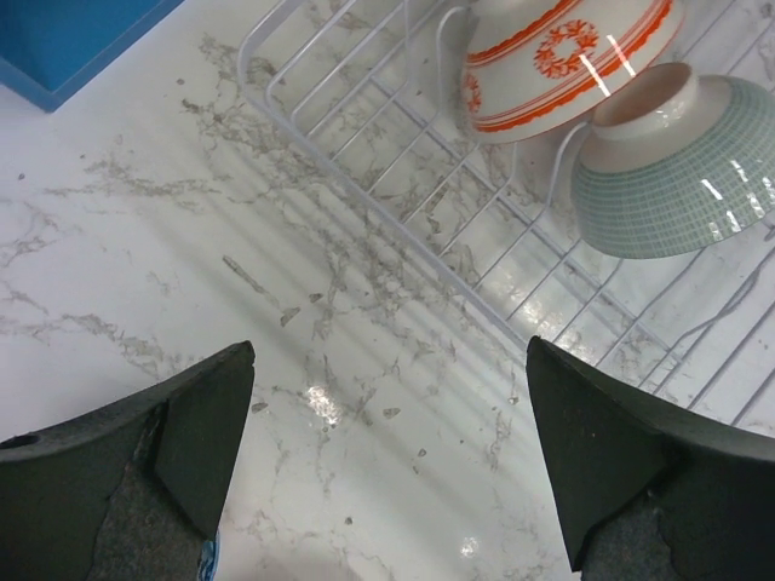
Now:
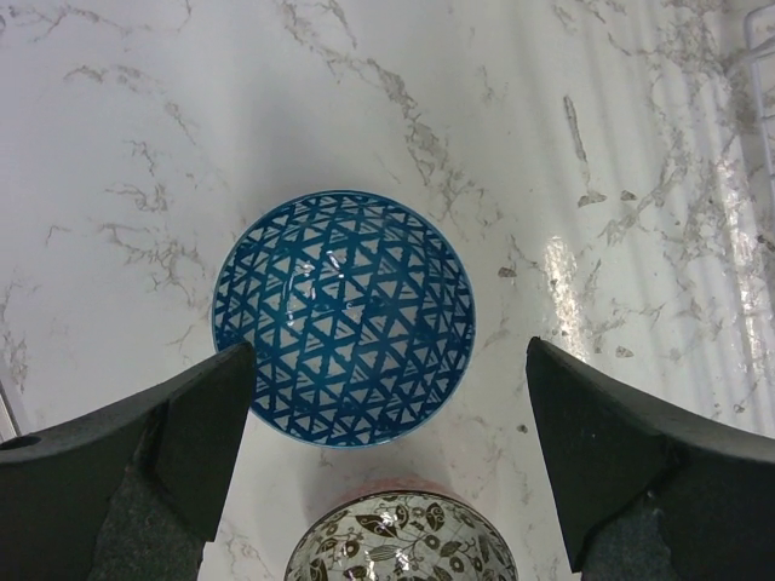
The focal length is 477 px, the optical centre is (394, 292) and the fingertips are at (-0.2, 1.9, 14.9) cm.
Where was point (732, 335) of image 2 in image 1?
[467, 348]
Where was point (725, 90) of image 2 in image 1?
[339, 184]
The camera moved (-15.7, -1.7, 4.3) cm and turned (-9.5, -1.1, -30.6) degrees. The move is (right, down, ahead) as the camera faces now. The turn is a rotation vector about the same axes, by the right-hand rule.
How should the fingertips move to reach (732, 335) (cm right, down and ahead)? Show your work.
Match in image 1: (467, 348)
Lens distortion: small
With the camera's turn undone = (467, 348) rotated by (9.5, 1.1, 30.6) degrees = (457, 304)
Shift in x = 457 − 732 = -275 px
Pixels from centre = 457 − 394 = 63 px
Depth = (focal length × move right − pixels from centre × move ahead) ÷ shift = (477 × (-15.7) − 63 × 4.3) ÷ (-275) = (-7488.9 − 270.9) ÷ (-275) = -7759.8 ÷ (-275) = 28.2 cm
Right of the camera ≈ 20.3 cm
Down from the camera ≈ 2.6 cm
From the fingertips = (right, down, depth) − fingertips = (20.3, 2.6, 28.2) − (-0.2, 1.9, 14.9) = (20.5, 0.7, 13.3) cm
Between the fingers? no
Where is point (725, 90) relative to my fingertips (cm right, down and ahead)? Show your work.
Match in image 1: (339, 184)
Lens distortion: small
With the camera's turn undone = (339, 184) rotated by (9.5, 1.1, 30.6) degrees = (433, 89)
Shift in x = 433 − 725 = -292 px
Pixels from centre = 433 − 394 = 39 px
Depth = (focal length × move right − pixels from centre × move ahead) ÷ shift = (477 × (-15.7) − 39 × 4.3) ÷ (-292) = (-7488.9 − 167.7) ÷ (-292) = -7656.6 ÷ (-292) = 26.2 cm
Right of the camera ≈ 18.5 cm
Down from the camera ≈ -11.3 cm
From the fingertips = (right, down, depth) − fingertips = (18.5, -11.3, 26.2) − (-0.2, 1.9, 14.9) = (18.7, -13.2, 11.3) cm
Between the fingers? no
